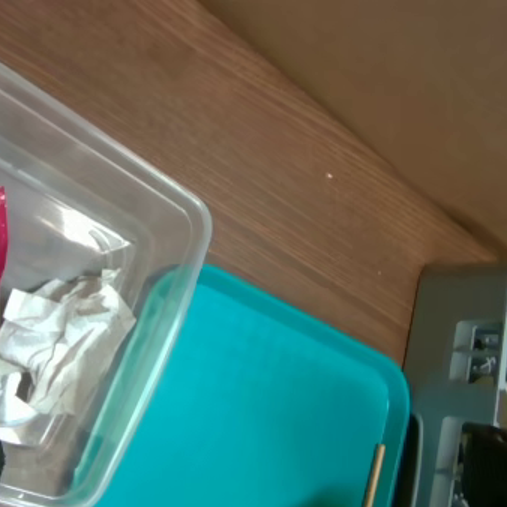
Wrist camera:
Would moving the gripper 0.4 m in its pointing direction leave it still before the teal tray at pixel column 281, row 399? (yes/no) No
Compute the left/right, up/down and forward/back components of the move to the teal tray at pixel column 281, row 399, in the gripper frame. Move the gripper 0.042 m to the right, 0.218 m down and 0.266 m forward.
